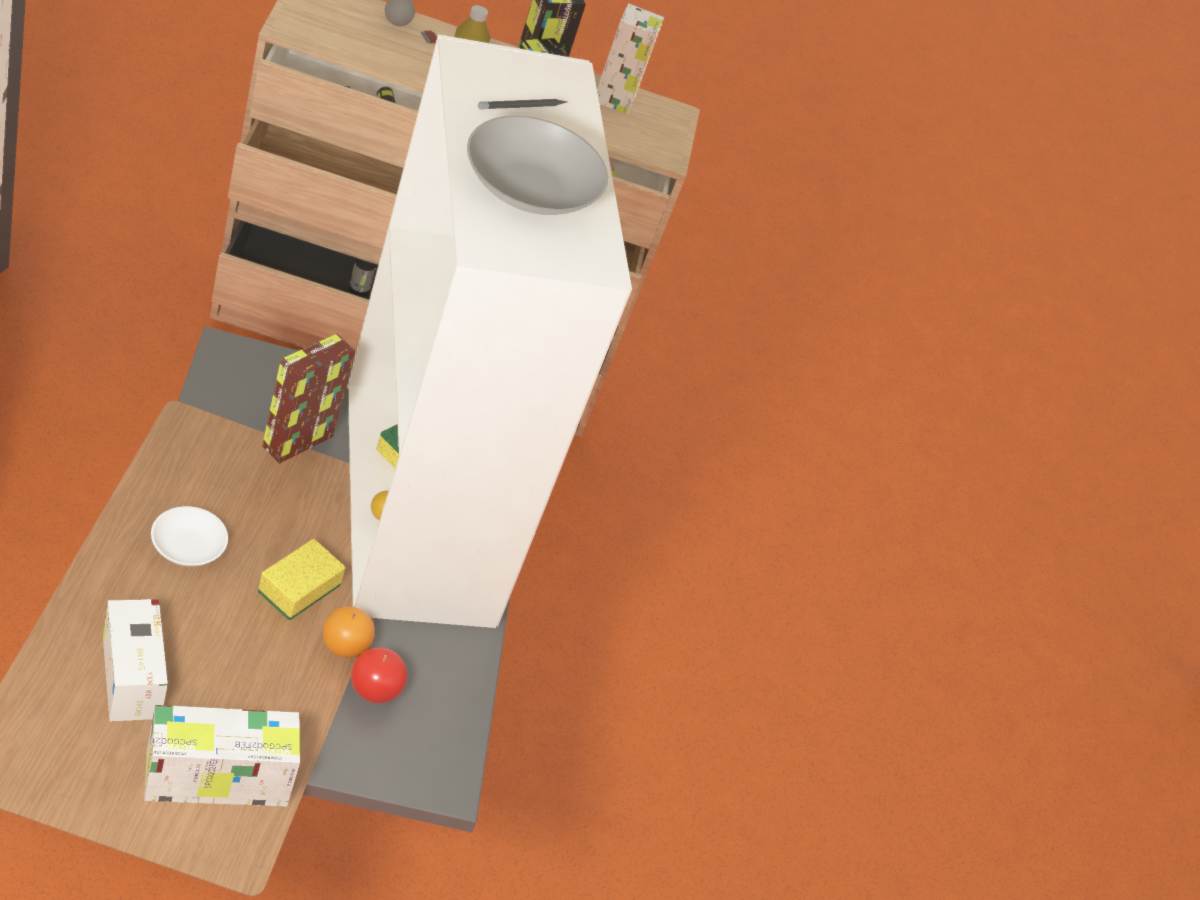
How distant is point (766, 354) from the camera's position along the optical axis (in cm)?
416.6

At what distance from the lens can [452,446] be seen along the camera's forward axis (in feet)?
6.87

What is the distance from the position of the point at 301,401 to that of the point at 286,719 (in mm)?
490

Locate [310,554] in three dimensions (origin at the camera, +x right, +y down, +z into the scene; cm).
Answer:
(-37.3, 13.5, 231.0)

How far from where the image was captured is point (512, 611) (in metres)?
3.44

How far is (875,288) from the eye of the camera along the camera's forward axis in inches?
175.38

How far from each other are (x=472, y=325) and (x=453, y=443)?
191mm

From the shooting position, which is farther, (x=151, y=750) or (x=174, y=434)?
(x=174, y=434)

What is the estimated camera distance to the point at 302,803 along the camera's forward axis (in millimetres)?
3033

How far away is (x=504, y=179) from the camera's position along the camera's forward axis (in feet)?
6.57

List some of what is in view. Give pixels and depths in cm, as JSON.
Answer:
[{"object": "bowl", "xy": [189, 536], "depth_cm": 232.2}, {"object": "box", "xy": [307, 397], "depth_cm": 238.4}]

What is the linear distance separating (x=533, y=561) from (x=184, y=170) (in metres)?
1.27

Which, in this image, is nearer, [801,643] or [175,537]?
[175,537]

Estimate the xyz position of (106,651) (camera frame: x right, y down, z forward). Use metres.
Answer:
(-0.591, 0.241, 2.146)

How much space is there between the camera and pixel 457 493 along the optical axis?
215.7cm

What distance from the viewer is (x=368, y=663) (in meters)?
2.20

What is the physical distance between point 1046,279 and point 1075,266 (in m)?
0.13
